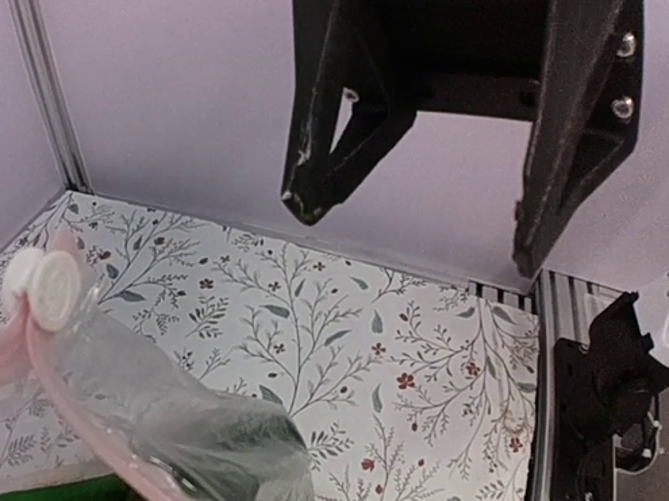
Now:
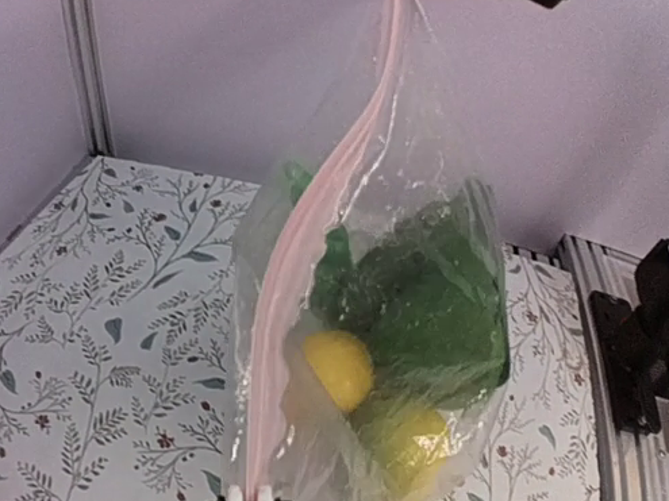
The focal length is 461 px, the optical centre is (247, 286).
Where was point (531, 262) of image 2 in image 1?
[490, 304]
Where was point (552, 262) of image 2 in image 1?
[521, 302]
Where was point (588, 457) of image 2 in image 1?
out of view
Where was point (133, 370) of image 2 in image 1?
[48, 402]
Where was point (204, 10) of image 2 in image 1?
[144, 50]
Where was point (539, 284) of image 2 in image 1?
[494, 330]
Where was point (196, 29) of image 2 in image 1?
[140, 68]
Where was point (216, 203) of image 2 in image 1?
[160, 240]
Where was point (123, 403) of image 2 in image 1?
[35, 431]
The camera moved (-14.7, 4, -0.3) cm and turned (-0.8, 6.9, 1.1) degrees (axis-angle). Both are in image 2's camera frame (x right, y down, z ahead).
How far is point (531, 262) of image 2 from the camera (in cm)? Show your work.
Match in image 1: (490, 304)
Lens distortion: too large to triangulate
Estimated depth ≈ 52.5 cm
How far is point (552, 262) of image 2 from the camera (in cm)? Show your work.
Match in image 1: (521, 302)
Lens distortion: too large to triangulate
Estimated depth ≈ 55.5 cm
